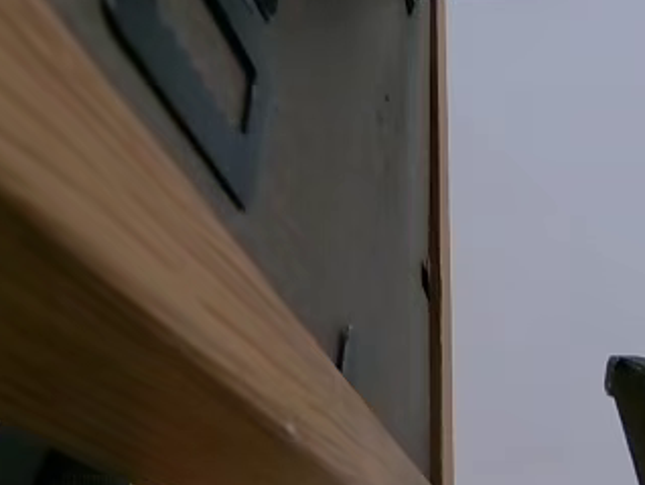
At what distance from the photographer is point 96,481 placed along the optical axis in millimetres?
77

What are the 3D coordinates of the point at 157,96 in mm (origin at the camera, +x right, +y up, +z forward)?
(-13, 11, 62)

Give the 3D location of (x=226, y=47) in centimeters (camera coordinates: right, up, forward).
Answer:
(-0.9, 1.8, 7.6)

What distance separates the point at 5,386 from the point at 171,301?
1.5 centimetres

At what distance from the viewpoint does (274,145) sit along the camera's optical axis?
8.2cm

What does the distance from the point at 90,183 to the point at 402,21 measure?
129mm

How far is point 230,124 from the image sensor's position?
7.3cm

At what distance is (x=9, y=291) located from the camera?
0.051 metres

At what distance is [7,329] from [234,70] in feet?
0.114

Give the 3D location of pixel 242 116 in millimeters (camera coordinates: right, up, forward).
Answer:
(-8, 12, 76)

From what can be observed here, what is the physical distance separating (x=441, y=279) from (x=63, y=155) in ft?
0.350

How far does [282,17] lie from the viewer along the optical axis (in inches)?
3.62

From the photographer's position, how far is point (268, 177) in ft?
0.255

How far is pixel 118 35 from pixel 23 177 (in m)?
0.018

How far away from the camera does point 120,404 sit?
0.195 feet

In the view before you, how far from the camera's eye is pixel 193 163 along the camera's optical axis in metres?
0.064

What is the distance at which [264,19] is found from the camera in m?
0.086
